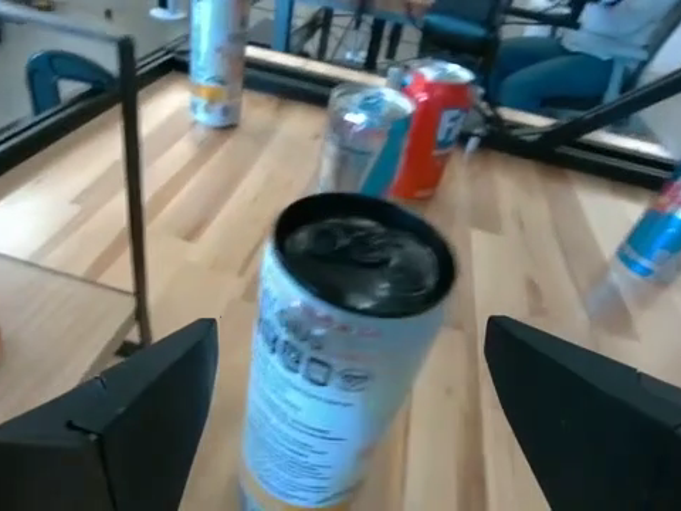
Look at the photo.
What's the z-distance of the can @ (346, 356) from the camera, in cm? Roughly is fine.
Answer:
It's about 12 centimeters away.
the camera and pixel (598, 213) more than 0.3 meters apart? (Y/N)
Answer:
Y
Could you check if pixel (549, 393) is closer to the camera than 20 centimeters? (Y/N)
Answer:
Y
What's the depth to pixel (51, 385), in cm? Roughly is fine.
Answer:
It's about 19 centimeters away.
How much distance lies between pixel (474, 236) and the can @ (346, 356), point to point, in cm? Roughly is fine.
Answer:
It's about 35 centimeters.
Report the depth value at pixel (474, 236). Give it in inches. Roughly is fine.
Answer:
17 inches or so.
